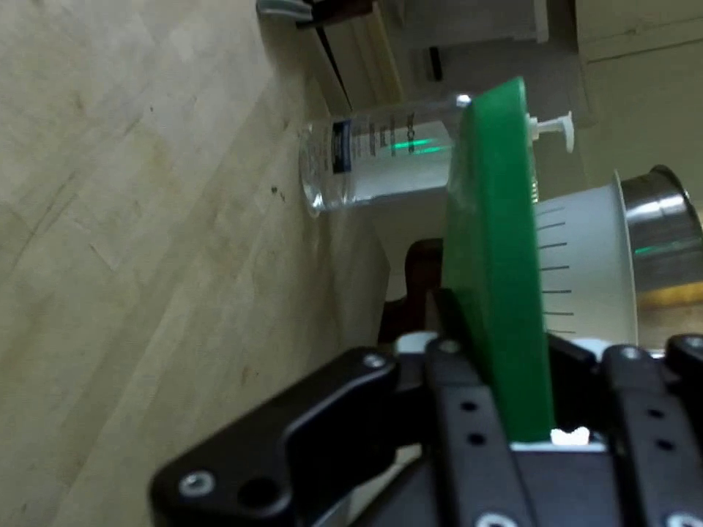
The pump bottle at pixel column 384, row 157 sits 522 millimetres from the camera.
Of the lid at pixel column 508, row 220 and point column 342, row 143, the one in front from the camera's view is the lid at pixel column 508, row 220.
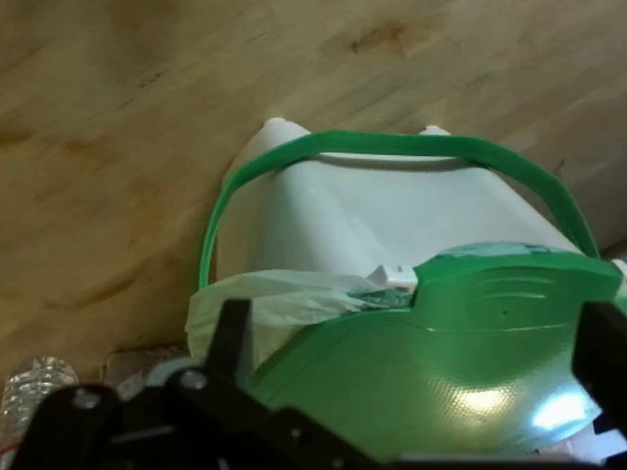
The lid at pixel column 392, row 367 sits 293 millimetres from the camera.
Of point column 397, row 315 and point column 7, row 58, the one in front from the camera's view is point column 397, row 315.
